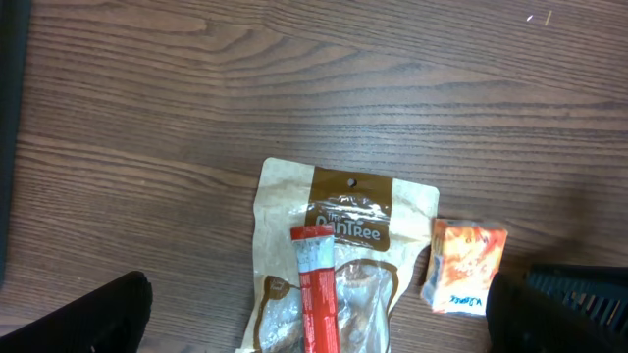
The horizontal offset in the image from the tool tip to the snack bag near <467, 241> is 12.4 centimetres to the right.
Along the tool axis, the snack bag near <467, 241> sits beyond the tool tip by 13.7 centimetres.
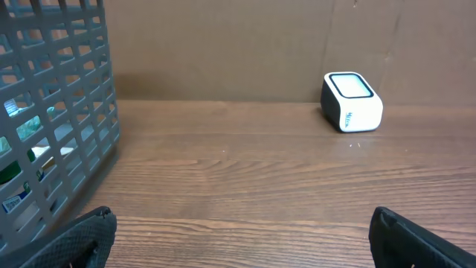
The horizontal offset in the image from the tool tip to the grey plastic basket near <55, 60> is 17.6 centimetres to the left.
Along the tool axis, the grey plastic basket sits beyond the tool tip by 16.7 centimetres.
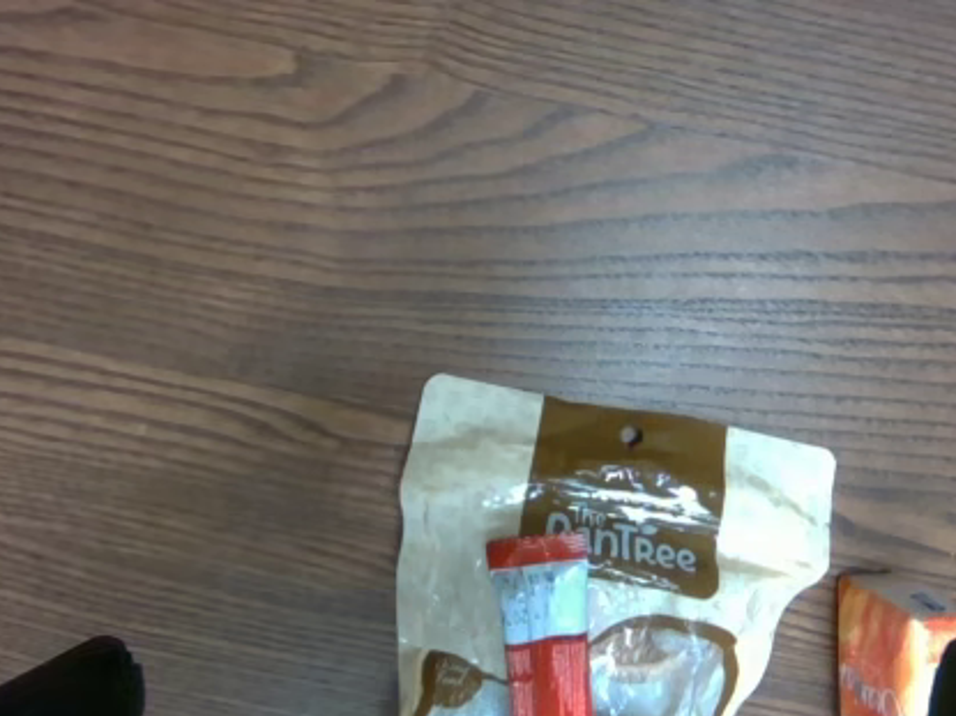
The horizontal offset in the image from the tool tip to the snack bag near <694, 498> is 6.0 centimetres to the right.
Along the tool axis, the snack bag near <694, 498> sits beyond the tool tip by 15.5 centimetres.
